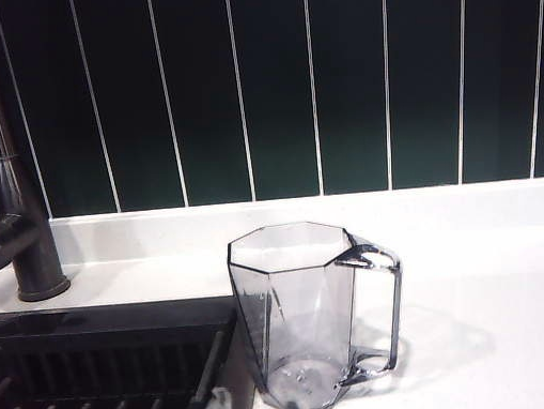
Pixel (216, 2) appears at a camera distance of 20 inches.
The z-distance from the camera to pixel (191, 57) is 20 inches.
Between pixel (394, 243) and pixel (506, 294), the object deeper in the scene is pixel (394, 243).
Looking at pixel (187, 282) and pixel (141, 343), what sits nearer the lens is pixel (141, 343).
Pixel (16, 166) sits 19 inches from the camera.
